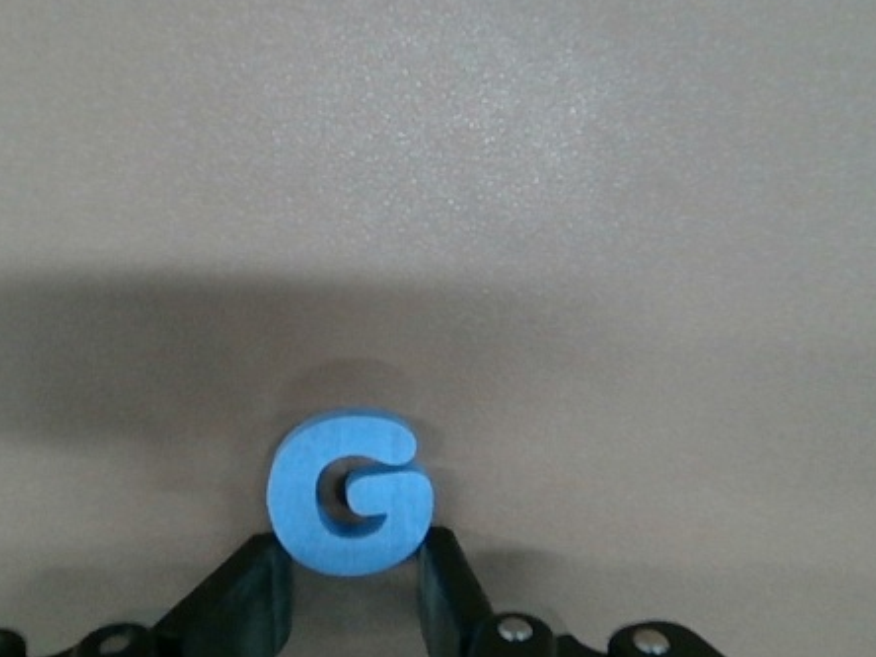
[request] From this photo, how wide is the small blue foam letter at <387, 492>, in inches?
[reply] Something like 1.2 in.
